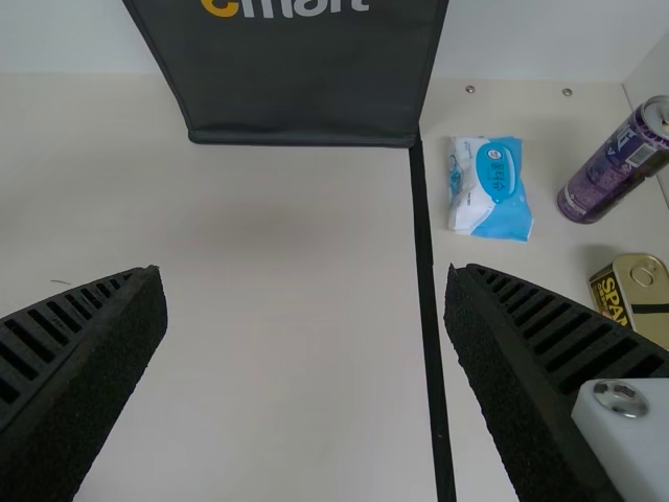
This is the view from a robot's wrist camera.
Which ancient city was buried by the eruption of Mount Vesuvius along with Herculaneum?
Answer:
Pompeii
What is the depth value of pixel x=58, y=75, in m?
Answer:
0.581 m
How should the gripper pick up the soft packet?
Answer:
Grip it gently across its sides so the soft wrapper isn't crushed or torn.
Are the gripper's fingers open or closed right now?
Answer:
Open
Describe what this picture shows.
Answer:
Two black ribbed gripper fingers reach over a pale surface with a dark bag at the top and a blue-and-white packet, a purple can and a Spam tin on the right.
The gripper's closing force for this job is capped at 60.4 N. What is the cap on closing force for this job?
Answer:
60.4 N
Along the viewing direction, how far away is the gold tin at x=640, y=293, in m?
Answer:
0.413 m
